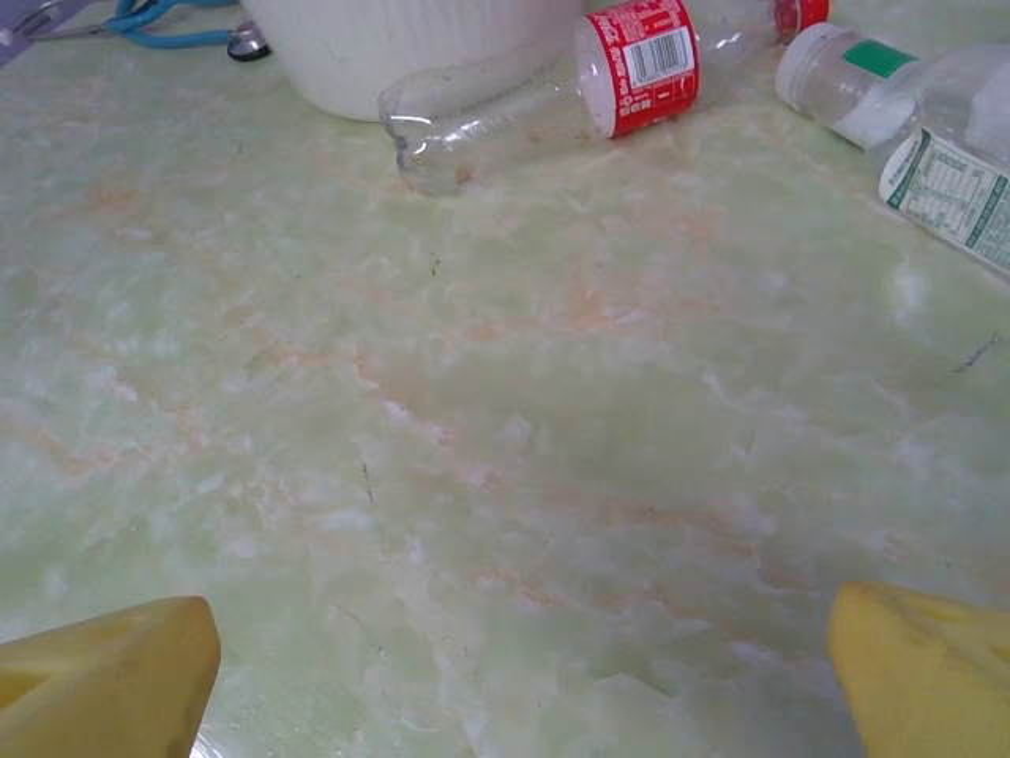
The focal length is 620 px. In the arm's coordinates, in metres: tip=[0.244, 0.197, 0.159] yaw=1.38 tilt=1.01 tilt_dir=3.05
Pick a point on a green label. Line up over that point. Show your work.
Green label: at (878, 59)
Going straight down, the gripper lands at: (591, 702)
Offset right in the picture ≈ 0.160 m
Offset up in the picture ≈ 0.254 m
Picture right, in the arm's axes = (cos(yaw), sin(yaw)) = (cos(1.38), sin(1.38)) = (0.190, 0.982)
Picture up, in the arm's axes = (-sin(yaw), cos(yaw)) = (-0.982, 0.190)
Move = offset right · picture right + offset up · picture up = 0.160 · (0.190, 0.982) + 0.254 · (-0.982, 0.190) = (-0.219, 0.205) m
Target = tip + move = (0.244, 0.197) + (-0.219, 0.205) = (0.025, 0.402) m
Distance to move = √((-0.219)² + 0.205²) = 0.300 m
Lined up already (within 0.02 m)? 0.300 ≥ 0.02, so no
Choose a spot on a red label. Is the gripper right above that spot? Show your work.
Red label: at (647, 35)
Going straight down, the gripper lands at: (591, 702)
Offset right in the picture ≈ 0.058 m
Offset up in the picture ≈ 0.285 m
Picture right, in the arm's axes = (cos(yaw), sin(yaw)) = (cos(1.38), sin(1.38)) = (0.190, 0.982)
Picture up, in the arm's axes = (-sin(yaw), cos(yaw)) = (-0.982, 0.190)
Move = offset right · picture right + offset up · picture up = 0.058 · (0.190, 0.982) + 0.285 · (-0.982, 0.190) = (-0.269, 0.111) m
Target = tip + move = (0.244, 0.197) + (-0.269, 0.111) = (-0.025, 0.308) m
Distance to move = √((-0.269)² + 0.111²) = 0.291 m
Lined up (within 0.02 m)? 0.291 ≥ 0.02, so no
